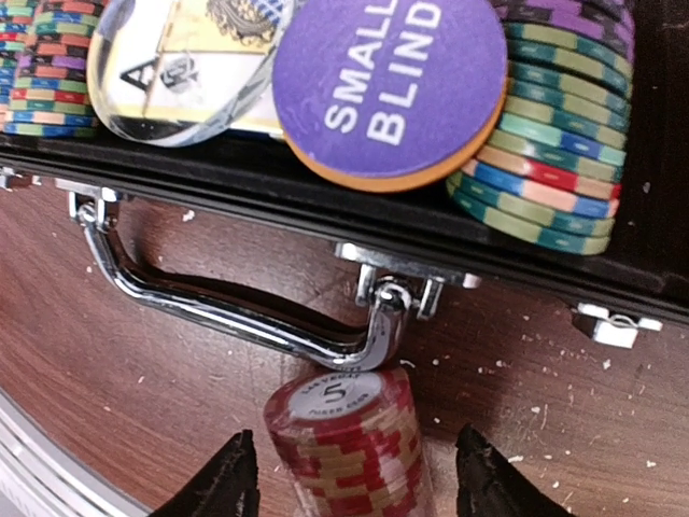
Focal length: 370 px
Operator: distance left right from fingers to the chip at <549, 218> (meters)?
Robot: About 0.033m to the right.
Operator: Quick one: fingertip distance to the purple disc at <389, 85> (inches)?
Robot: roughly 3.6in
